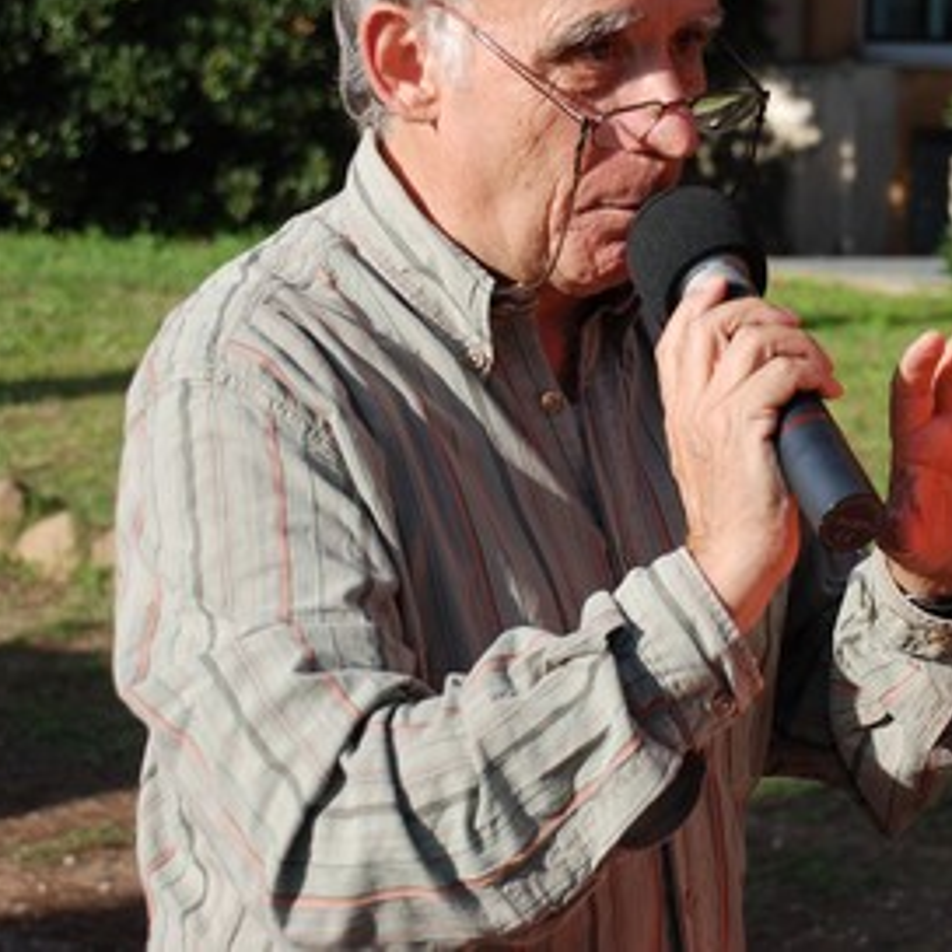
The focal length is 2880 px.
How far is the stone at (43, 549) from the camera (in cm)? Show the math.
Endpoints: (10, 551), (85, 551)
Actual span ≈ 22.1 cm
Apparent span = 85 - 10 = 75 px
Distance = focal length × actual span / apparent span = 2880 × 22.1 / 75 = 848.6 cm
